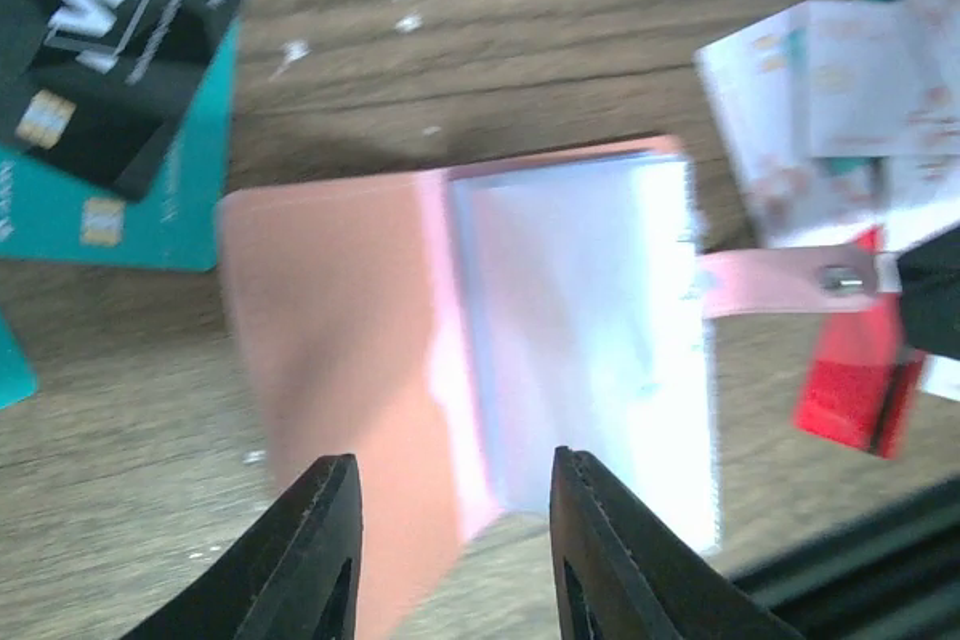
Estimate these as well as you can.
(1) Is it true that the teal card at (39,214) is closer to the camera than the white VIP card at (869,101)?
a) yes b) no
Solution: a
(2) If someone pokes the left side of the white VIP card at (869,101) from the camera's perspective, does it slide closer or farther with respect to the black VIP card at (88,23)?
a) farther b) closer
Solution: a
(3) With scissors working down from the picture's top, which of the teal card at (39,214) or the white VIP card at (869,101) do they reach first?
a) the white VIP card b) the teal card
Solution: a
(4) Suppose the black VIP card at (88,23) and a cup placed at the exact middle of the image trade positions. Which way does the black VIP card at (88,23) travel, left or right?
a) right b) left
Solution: a
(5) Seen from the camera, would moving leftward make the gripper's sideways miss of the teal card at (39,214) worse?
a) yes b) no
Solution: b
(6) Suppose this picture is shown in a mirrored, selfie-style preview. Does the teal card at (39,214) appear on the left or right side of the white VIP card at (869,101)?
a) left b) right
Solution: b
